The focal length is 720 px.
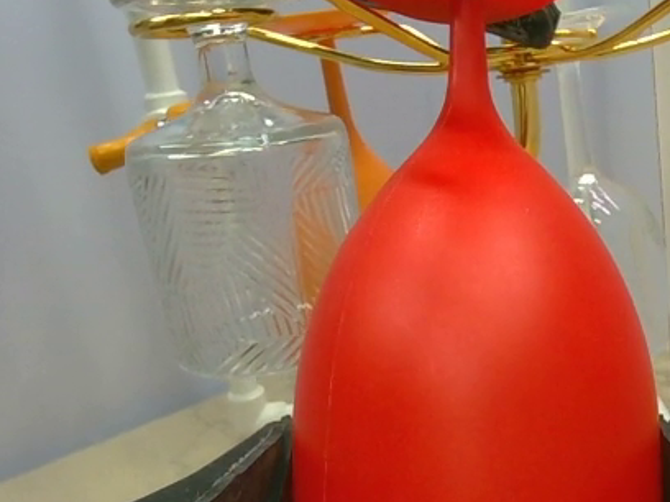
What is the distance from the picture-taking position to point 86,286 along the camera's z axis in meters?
0.781

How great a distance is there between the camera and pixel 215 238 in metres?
0.219

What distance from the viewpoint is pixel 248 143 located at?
21.8 centimetres

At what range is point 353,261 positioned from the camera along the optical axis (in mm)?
123

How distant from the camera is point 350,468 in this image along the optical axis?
0.109 m

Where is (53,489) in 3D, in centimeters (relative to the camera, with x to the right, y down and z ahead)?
(-24.6, 21.6, 69.5)

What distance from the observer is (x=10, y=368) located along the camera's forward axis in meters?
0.753

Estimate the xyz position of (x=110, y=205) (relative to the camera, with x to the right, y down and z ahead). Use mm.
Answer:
(-218, -44, 784)

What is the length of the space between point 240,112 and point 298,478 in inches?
5.28

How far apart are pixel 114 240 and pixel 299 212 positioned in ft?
1.987

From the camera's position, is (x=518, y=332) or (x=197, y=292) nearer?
(x=518, y=332)

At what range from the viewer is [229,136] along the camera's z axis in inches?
8.62

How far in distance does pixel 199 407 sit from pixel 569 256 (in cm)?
74.1

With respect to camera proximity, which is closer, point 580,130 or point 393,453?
point 393,453

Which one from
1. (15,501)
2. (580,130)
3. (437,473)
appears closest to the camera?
(437,473)

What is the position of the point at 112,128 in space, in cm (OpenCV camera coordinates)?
(-21.4, -12.0, 77.9)

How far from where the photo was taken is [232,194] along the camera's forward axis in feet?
0.709

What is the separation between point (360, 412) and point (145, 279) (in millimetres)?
726

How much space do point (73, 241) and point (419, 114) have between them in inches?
18.03

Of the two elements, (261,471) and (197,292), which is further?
(197,292)

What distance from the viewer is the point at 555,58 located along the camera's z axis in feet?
0.770

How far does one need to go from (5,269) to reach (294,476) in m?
0.689

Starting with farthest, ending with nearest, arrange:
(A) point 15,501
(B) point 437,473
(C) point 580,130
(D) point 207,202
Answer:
(C) point 580,130
(A) point 15,501
(D) point 207,202
(B) point 437,473
